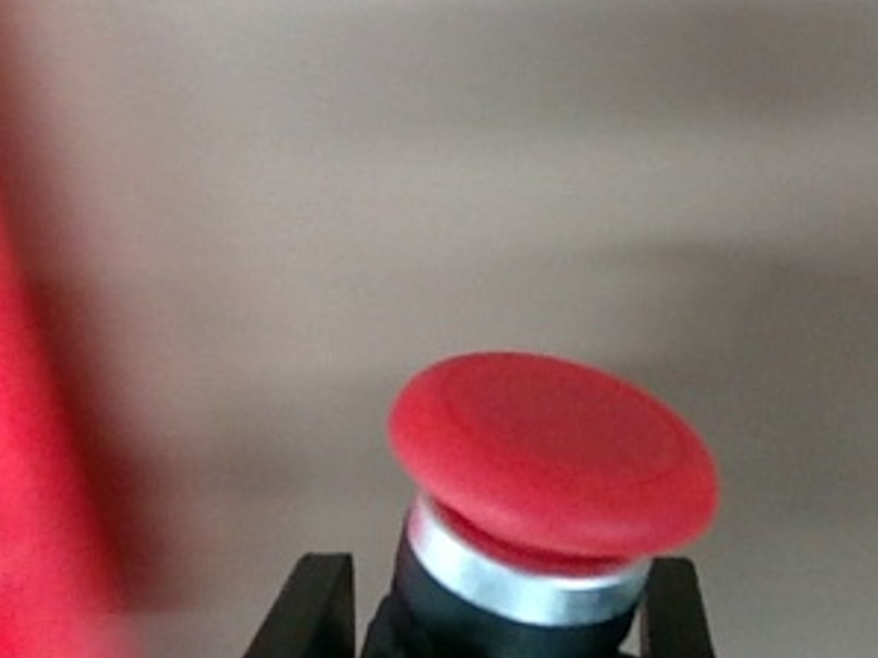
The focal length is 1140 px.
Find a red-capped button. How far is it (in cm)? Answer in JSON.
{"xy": [571, 471], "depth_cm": 13.1}
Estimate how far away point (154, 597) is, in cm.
27.8
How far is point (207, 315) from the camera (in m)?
0.26
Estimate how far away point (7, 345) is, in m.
0.23
